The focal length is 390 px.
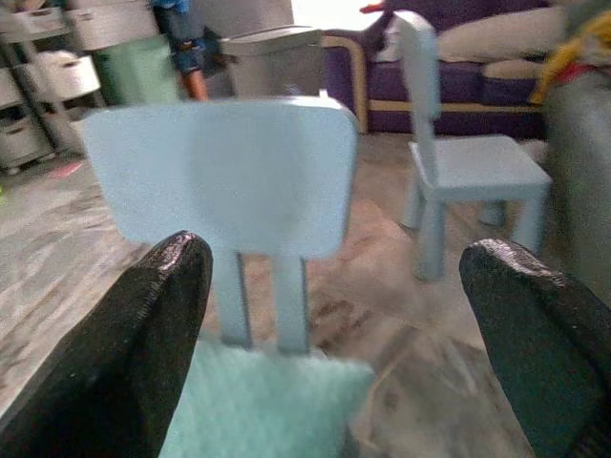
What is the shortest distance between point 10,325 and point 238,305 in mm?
1000

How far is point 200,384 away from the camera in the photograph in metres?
0.441

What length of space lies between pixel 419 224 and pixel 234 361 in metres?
0.915

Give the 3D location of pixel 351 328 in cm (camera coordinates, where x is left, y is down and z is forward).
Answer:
(-11.2, 25.4, 96.5)

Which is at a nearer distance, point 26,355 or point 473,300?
point 473,300

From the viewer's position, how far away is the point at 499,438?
0.744 m

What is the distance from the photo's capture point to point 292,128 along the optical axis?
42.1cm

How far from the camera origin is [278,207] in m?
0.456

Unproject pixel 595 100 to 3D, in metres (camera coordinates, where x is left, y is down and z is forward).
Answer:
(-0.668, -0.293, 0.894)

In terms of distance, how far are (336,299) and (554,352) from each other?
1000 millimetres

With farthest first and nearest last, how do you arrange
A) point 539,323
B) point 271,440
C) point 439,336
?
point 439,336, point 271,440, point 539,323

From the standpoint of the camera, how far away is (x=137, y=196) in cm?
50.9

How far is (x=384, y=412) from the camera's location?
31.76 inches

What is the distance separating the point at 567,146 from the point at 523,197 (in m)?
0.172

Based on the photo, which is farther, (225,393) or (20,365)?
(20,365)

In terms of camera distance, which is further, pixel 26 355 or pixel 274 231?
pixel 26 355

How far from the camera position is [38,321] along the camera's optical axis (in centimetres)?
113.8

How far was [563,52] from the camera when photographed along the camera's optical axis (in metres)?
1.164

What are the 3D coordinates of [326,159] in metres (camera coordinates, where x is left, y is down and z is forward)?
(-0.022, -0.072, 0.420)

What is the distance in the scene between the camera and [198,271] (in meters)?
0.090

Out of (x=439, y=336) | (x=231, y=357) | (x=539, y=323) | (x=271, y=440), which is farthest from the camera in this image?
(x=439, y=336)

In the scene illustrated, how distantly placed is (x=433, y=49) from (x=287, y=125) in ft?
1.503

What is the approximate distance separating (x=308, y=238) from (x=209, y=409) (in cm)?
21.6
